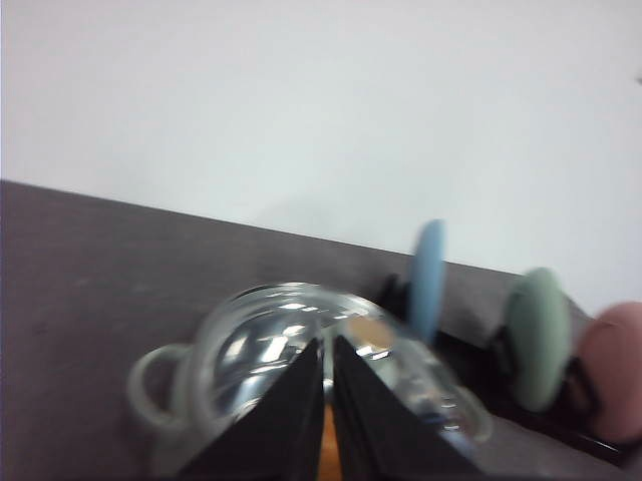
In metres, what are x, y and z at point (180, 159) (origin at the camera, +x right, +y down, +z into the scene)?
(-0.242, -0.126, 0.717)

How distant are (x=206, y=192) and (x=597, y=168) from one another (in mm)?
827

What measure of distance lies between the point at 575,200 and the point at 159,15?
3.010ft

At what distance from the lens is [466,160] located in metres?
0.886

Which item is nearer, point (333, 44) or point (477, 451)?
point (477, 451)

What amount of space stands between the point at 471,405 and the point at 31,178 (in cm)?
66.4

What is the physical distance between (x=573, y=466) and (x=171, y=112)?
0.752 m

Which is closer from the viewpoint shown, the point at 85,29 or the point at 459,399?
the point at 459,399

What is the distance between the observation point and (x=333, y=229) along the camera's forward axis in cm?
89.4

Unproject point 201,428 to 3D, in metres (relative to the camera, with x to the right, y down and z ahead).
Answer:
(-0.086, 0.123, 0.298)

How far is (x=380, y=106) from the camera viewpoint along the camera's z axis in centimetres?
76.9

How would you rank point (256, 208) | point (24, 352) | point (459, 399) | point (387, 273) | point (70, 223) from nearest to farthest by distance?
point (459, 399) < point (24, 352) < point (70, 223) < point (256, 208) < point (387, 273)

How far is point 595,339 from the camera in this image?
696 mm

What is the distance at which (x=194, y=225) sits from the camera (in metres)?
0.747

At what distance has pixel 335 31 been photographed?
0.680 meters

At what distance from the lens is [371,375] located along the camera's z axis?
8.7 centimetres

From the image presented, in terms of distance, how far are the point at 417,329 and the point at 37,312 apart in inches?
17.06

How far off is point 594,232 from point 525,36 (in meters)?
0.583

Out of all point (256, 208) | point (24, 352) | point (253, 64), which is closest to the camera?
point (24, 352)

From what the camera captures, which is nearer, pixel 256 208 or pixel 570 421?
pixel 570 421

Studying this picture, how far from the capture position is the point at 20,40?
0.569m

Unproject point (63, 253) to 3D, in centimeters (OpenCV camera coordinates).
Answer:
(-34.0, 1.7, 57.6)

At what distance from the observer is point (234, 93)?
686mm
